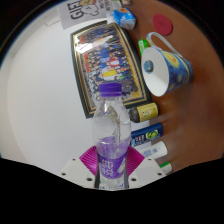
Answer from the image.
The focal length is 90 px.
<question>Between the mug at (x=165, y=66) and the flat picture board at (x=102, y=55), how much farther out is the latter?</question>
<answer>Approximately 28.7 centimeters.</answer>
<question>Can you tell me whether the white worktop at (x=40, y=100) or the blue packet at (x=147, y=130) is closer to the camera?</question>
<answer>The blue packet.</answer>
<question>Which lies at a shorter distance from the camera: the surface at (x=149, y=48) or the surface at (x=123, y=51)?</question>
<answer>The surface at (x=149, y=48).</answer>
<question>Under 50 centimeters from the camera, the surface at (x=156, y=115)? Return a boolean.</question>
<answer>True</answer>
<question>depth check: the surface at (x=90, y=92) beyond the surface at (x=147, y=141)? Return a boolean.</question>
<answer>True</answer>
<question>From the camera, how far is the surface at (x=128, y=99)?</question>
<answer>Approximately 41.4 centimeters.</answer>
